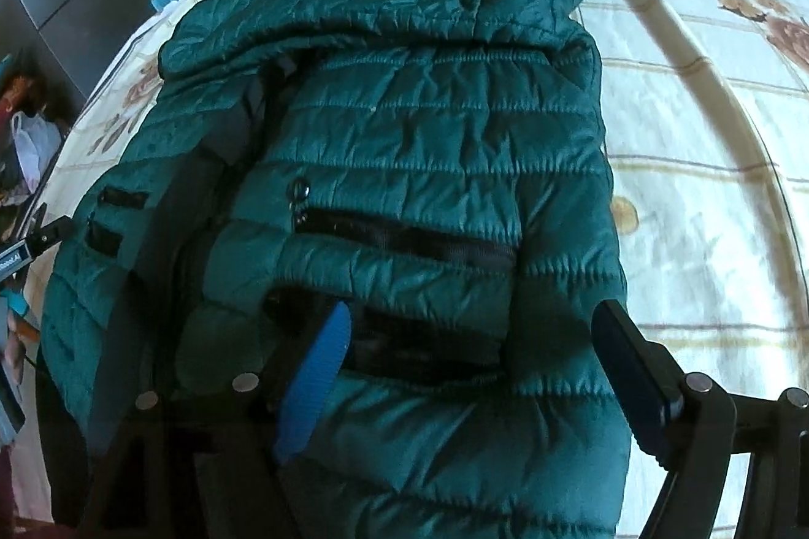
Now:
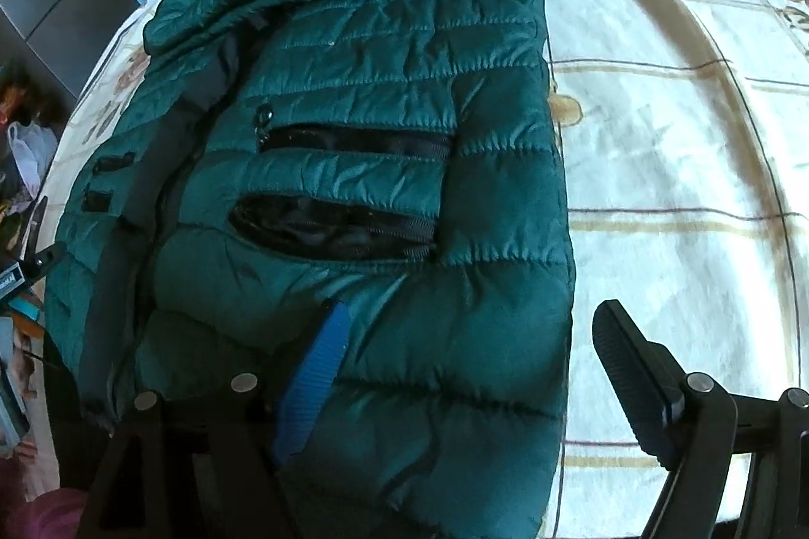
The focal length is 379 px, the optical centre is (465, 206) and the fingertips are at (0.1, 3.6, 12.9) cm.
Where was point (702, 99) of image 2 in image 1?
[748, 204]
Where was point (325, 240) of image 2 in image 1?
[380, 351]
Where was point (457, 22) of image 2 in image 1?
[515, 106]
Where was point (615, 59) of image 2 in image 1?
[669, 157]
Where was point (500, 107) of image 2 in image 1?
[570, 222]
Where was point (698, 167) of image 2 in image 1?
[742, 281]
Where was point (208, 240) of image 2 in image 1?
[239, 327]
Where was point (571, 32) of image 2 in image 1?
[625, 122]
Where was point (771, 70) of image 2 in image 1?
[808, 168]
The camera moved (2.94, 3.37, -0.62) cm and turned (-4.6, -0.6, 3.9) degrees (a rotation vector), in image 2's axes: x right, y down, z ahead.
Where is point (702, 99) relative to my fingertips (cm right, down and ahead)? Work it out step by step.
Match in image 1: (748, 204)
Lens distortion: too large to triangulate
Depth: about 17.2 cm
Right of the camera: about 13.0 cm
Down from the camera: about -5.9 cm
Offset = (right, down, depth) - fingertips = (13.0, -5.9, 17.2) - (0.1, 3.6, 12.9) = (12.9, -9.5, 4.3) cm
Between the fingers? no
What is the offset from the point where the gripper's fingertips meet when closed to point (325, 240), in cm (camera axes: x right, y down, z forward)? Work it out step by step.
Match in image 1: (380, 351)
Lens distortion: too large to triangulate
Depth: about 14.4 cm
Right of the camera: about -5.6 cm
Down from the camera: about 1.4 cm
Offset = (right, down, depth) - fingertips = (-5.6, 1.4, 14.4) - (0.1, 3.6, 12.9) = (-5.7, -2.2, 1.5) cm
Between the fingers? no
